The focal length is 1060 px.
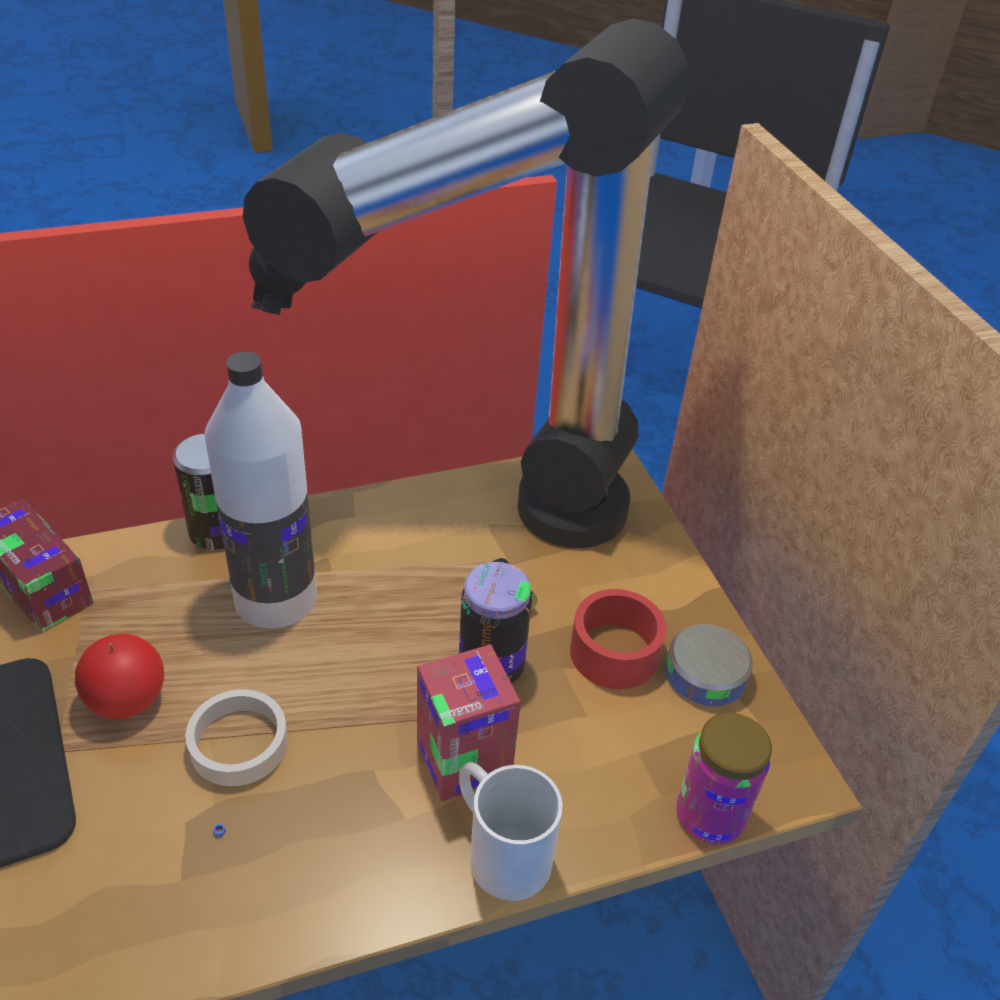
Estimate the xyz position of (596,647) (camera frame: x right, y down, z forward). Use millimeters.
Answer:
(96, 147, 1058)

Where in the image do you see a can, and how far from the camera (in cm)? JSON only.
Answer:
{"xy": [708, 665], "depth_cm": 106.5}

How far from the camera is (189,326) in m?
1.440

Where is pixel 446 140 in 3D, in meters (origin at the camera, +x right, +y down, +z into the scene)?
(-0.047, -0.314, 0.925)

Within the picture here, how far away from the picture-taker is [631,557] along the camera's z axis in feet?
3.997

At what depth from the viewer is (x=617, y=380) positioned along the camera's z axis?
1.107 m

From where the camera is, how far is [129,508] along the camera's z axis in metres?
1.615

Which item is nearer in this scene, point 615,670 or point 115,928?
point 115,928

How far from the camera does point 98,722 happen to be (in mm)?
1017

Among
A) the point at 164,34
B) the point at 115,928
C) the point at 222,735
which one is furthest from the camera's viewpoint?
the point at 164,34

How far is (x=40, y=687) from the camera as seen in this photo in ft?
3.388

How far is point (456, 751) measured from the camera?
92.8 centimetres

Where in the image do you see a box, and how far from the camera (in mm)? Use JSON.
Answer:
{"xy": [39, 568], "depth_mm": 1062}

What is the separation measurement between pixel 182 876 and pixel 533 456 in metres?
0.547

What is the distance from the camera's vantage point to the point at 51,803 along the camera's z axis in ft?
3.095

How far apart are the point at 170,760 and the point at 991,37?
11.411 ft

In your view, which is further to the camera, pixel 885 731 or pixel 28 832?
pixel 885 731

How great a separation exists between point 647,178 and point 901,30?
2.874 m

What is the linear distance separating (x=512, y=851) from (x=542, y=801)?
2.74 inches
